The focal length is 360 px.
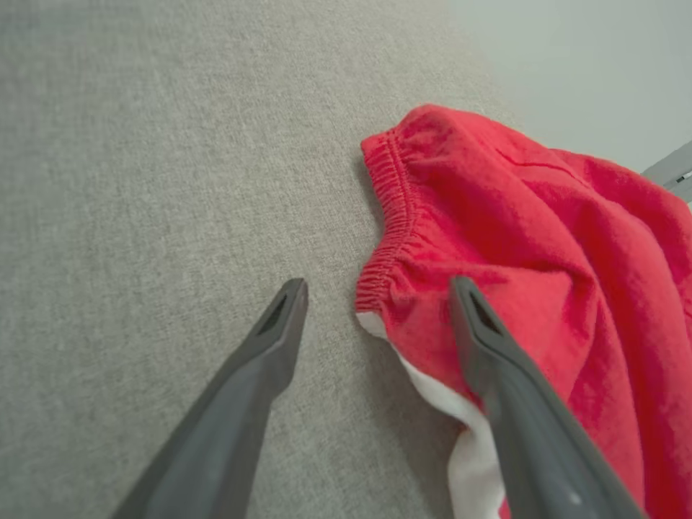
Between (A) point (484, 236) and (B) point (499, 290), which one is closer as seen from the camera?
(B) point (499, 290)

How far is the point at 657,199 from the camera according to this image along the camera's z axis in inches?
6.68

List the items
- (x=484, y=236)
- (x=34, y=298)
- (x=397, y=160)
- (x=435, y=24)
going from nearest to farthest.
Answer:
1. (x=34, y=298)
2. (x=484, y=236)
3. (x=397, y=160)
4. (x=435, y=24)

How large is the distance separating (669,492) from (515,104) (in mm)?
329

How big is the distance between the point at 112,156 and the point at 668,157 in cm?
66.3

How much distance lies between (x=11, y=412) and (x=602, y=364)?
185mm

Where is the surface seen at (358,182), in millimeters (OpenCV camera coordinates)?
(6, -38, 175)

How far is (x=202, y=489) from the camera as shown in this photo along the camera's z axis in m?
0.057

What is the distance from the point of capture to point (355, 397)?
127 millimetres

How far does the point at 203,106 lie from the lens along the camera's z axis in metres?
0.162

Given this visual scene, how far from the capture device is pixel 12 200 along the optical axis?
12.0 cm

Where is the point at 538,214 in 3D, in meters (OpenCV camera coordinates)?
(0.070, -0.016, 0.126)

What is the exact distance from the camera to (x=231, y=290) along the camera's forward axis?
12.9cm

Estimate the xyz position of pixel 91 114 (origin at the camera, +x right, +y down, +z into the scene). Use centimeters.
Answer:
(-10.1, -5.8, 14.2)

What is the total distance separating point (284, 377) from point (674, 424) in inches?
5.53

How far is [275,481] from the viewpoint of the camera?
108mm

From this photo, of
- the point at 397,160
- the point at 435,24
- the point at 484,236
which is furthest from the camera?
the point at 435,24

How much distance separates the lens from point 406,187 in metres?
0.153

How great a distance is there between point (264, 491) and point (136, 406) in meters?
0.045

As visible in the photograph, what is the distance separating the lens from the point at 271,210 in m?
0.149

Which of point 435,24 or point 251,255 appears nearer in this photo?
point 251,255

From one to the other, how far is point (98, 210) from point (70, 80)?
6.5cm
